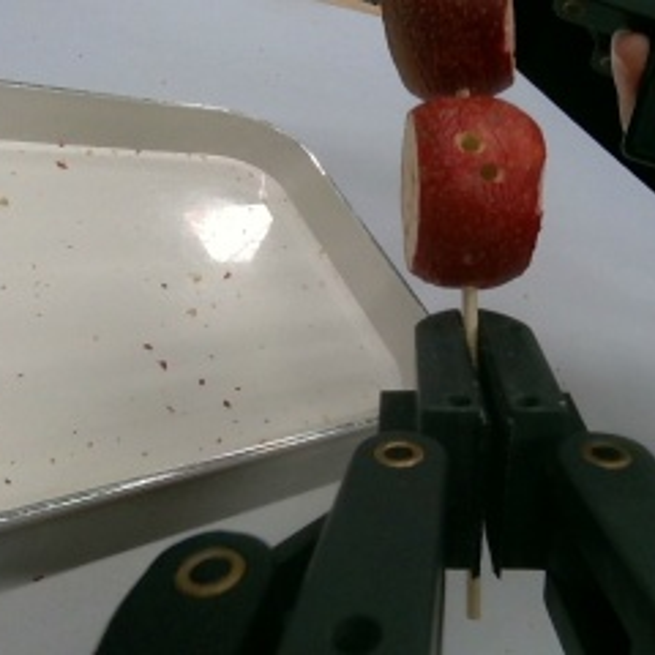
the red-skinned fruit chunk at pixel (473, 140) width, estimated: 2.0 cm
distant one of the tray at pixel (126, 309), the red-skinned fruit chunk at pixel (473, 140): the tray
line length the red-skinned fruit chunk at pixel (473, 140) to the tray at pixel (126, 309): 12.1 cm
